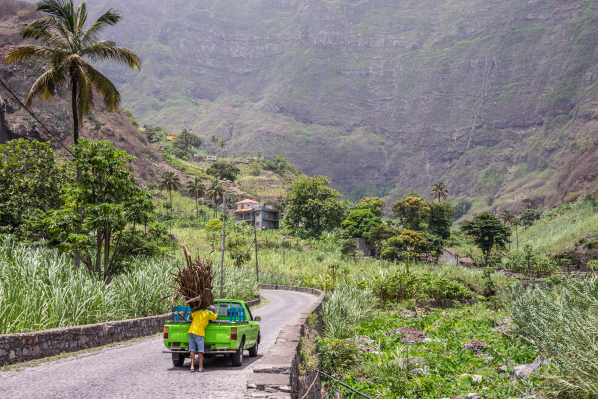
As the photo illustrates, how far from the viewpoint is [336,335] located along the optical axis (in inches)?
628

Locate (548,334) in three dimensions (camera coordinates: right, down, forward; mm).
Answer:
(5384, 2917, 9685)

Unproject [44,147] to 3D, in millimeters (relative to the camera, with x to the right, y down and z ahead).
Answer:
(-14487, -2935, 25338)

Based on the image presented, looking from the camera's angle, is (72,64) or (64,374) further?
(72,64)

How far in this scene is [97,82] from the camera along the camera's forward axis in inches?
735

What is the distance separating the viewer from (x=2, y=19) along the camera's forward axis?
77.0m

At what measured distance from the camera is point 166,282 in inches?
648

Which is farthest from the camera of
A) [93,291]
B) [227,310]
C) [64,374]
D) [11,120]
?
[11,120]

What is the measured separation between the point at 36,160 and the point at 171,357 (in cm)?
1860

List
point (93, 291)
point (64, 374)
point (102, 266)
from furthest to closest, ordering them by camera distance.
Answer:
point (102, 266) > point (93, 291) > point (64, 374)

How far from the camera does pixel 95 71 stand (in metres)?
18.3

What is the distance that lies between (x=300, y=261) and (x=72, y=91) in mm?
36525

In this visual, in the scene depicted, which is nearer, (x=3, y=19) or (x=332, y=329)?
(x=332, y=329)

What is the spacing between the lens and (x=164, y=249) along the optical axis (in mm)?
20490

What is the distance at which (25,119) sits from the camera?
7206cm

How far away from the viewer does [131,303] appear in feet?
49.1

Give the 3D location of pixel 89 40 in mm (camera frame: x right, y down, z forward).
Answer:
(-8578, -6487, 18239)

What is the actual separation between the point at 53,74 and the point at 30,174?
9.59 metres

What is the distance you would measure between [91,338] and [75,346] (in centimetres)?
70

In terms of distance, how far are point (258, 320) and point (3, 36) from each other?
84.1 metres

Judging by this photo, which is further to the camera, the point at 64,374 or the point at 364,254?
the point at 364,254

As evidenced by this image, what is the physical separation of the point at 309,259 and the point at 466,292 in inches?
760

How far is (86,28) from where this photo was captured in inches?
739
